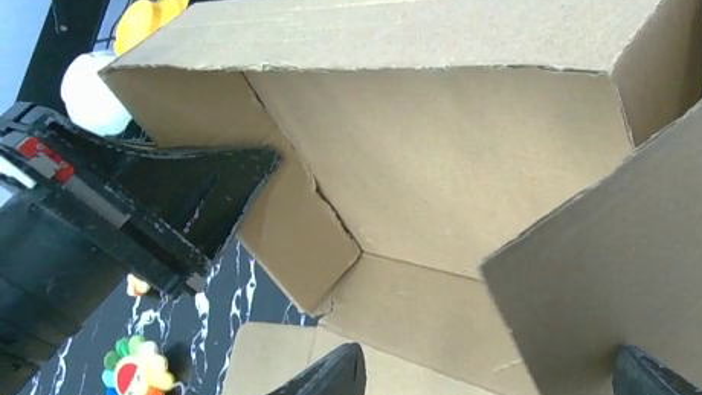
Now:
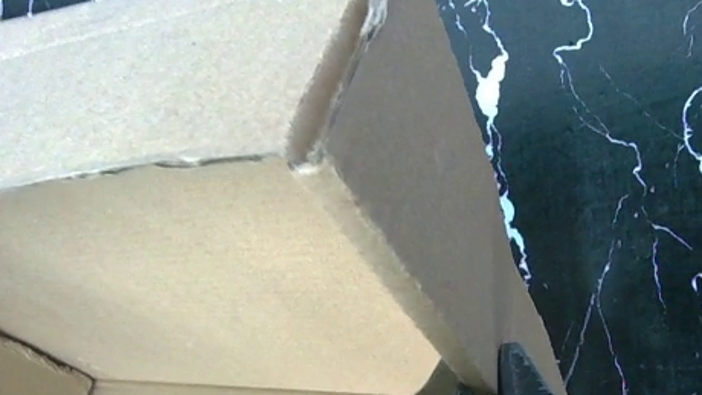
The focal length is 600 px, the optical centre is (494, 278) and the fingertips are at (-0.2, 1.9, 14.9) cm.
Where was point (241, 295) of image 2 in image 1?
[504, 194]
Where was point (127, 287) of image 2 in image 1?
[425, 173]
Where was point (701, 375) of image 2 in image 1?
out of view
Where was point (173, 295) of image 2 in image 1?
[455, 186]
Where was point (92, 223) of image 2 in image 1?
[426, 118]
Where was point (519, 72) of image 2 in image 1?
out of view
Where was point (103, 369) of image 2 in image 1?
[373, 243]
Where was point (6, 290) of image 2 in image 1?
[345, 162]
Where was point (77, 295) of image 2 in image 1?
[388, 173]
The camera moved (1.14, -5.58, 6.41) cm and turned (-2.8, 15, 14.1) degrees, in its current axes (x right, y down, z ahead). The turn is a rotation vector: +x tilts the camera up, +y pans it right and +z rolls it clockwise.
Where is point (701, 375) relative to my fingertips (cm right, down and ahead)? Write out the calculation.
In image 1: out of view, so can't triangulate
Depth ~ 22.0 cm
Right of the camera = (x - centre x) * depth / focal length = (701 - 494) * 22.0 / 600 = 7.6 cm
Down from the camera = (y - centre y) * depth / focal length = (375 - 278) * 22.0 / 600 = 3.6 cm
From the fingertips = (right, down, depth) - fingertips = (7.6, 3.6, 22.0) - (-0.2, 1.9, 14.9) = (7.8, 1.7, 7.1) cm
Between the fingers? no
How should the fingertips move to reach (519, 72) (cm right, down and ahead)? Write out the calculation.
In image 1: out of view, so can't triangulate
Depth ~ 25.3 cm
Right of the camera = (x - centre x) * depth / focal length = (519 - 494) * 25.3 / 600 = 1.1 cm
Down from the camera = (y - centre y) * depth / focal length = (72 - 278) * 25.3 / 600 = -8.7 cm
From the fingertips = (right, down, depth) - fingertips = (1.1, -8.7, 25.3) - (-0.2, 1.9, 14.9) = (1.3, -10.6, 10.4) cm
Between the fingers? no
